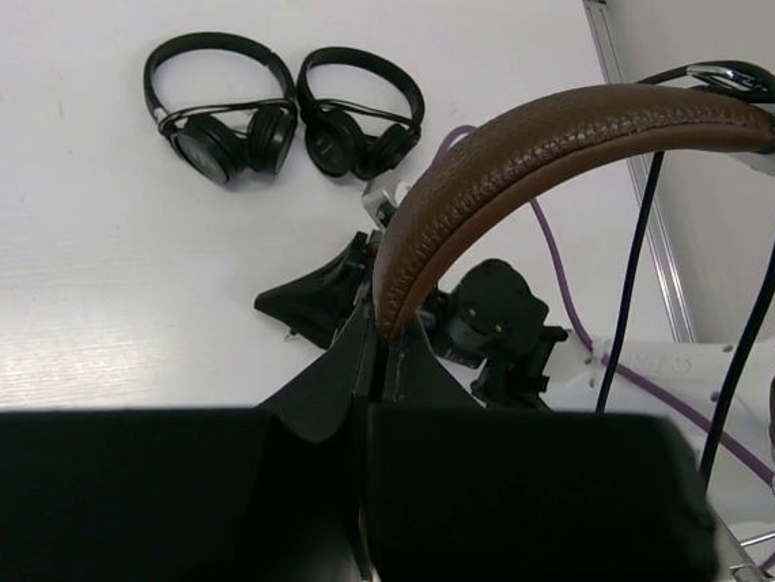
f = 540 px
To turn away from the small black headset seen at x=207, y=143, should the wrist camera pan left or right?
Right.
Towing the small black headset seen at x=207, y=143 and the brown headband seen at x=560, y=136 away from the lens together, is the brown headband seen at x=560, y=136 the trailing one?
Yes.
If the brown headband seen at x=560, y=136 started tipping sideways toward the small black headset seen at x=207, y=143, which side of the brown headband seen at x=560, y=136, right or left as the camera sees it, would need a brace?
Left.
Starting from the middle of the photo, should the arm slide right or left to avoid the brown headband seen at x=560, y=136?
Left.
